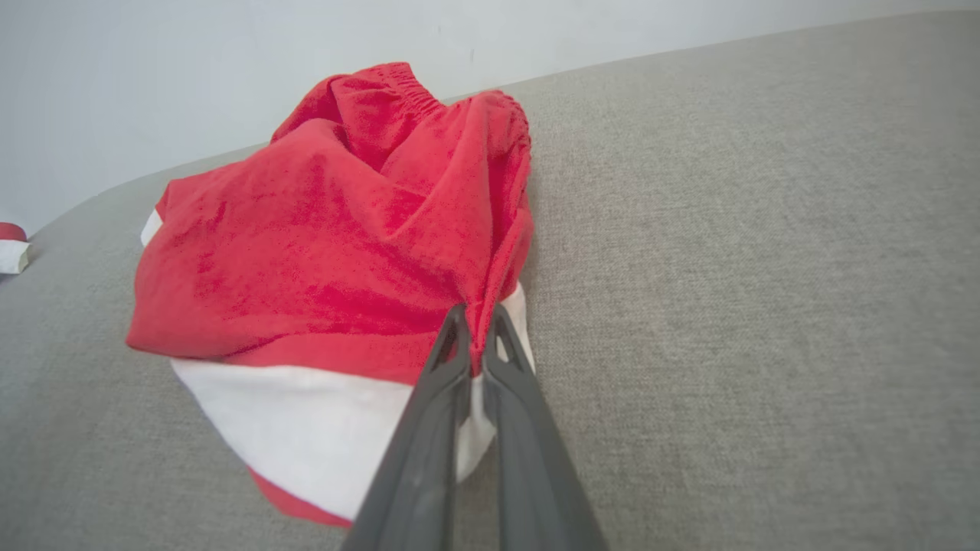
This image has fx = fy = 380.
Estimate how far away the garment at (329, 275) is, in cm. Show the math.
Actual size ≈ 17.1 cm
Edge pixels: (204, 410), (501, 93)
Size in the image = √((501 - 204)² + (410 - 93)²) = 434 px
Distance = focal length · actual size / size in the image = 380 · 17.1 / 434 = 15.0 cm
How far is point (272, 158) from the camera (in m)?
0.145
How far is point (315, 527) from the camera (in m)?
0.111
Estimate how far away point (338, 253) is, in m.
0.136
